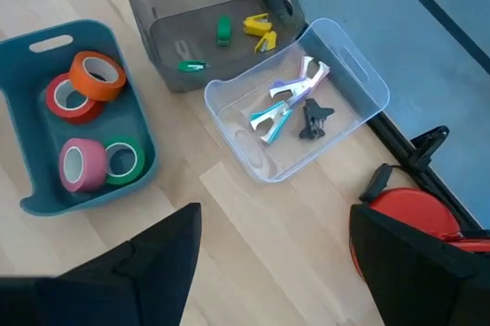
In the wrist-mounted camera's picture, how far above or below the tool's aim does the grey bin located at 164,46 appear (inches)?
Up 2.5 inches.
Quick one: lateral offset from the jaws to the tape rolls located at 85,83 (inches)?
Left 8.2 inches.
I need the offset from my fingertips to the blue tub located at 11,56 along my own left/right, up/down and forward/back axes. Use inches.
Left 11.0 inches, then up 2.1 inches, then forward 10.3 inches.
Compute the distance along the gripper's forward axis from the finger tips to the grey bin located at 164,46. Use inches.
14.5 inches.
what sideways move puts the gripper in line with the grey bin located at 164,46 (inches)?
Left 5.3 inches.
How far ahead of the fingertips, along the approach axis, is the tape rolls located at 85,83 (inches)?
10.7 inches.
